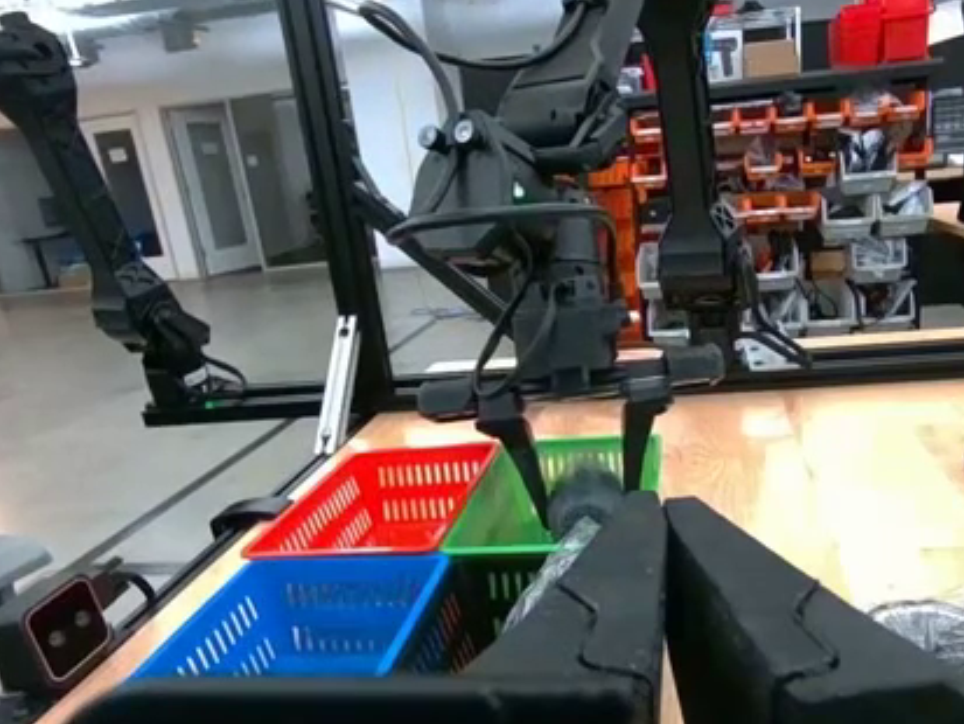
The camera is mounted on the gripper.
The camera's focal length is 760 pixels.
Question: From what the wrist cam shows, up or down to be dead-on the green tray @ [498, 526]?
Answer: down

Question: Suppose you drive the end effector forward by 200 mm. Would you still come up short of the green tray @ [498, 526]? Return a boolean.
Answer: True

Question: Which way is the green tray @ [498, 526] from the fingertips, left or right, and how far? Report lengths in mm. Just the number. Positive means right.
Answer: -64

